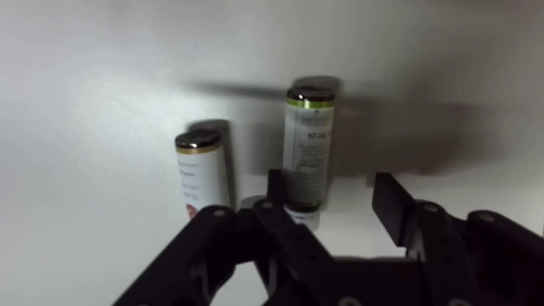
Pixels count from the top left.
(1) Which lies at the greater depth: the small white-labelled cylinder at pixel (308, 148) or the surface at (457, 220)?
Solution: the small white-labelled cylinder at pixel (308, 148)
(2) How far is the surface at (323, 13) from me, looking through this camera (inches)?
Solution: approx. 5.9 inches
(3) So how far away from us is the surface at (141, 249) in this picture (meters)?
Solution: approx. 0.196 meters
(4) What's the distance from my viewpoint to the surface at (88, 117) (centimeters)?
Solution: approx. 16.5 centimeters
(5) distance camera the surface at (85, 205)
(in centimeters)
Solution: approx. 18.4 centimeters
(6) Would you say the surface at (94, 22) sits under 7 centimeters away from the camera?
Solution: no
